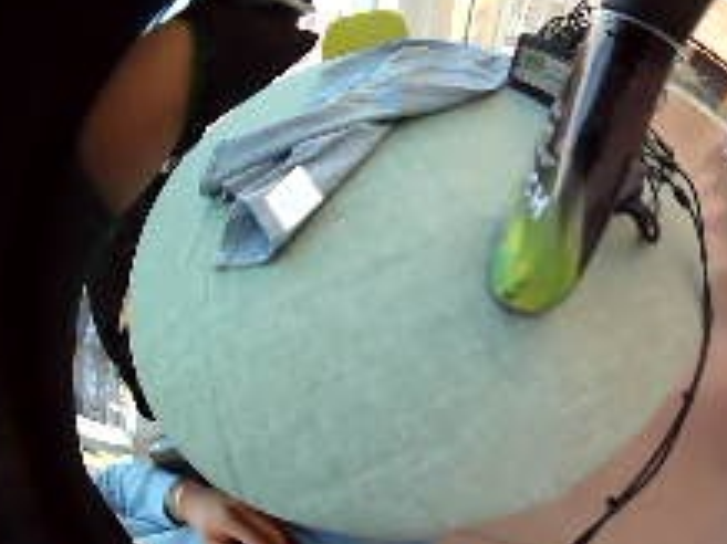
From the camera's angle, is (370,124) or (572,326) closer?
(572,326)

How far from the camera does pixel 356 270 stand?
207 millimetres

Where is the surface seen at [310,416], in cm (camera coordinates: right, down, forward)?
(-4.0, 8.9, 16.0)

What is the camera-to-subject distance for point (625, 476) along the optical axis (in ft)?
0.287

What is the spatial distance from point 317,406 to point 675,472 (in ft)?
0.981

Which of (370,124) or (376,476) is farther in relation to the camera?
(370,124)

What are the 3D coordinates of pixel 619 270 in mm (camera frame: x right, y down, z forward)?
(210, -8, 157)

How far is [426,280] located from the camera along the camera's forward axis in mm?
191

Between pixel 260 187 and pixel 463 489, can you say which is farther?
pixel 260 187

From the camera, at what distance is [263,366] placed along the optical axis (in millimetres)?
185

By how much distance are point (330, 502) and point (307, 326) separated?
0.384ft

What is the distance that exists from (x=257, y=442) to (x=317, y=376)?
6.6cm

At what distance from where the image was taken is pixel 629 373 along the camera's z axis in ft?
0.382

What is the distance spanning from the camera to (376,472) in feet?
0.435

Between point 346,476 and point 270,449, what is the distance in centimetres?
5.5

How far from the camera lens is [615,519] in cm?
7.4

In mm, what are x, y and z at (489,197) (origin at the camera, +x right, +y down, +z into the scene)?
(107, -70, 220)

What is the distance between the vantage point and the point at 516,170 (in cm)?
23.2

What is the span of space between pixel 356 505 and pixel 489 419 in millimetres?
99

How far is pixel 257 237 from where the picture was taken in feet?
0.799

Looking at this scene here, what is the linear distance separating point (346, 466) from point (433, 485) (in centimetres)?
5.3
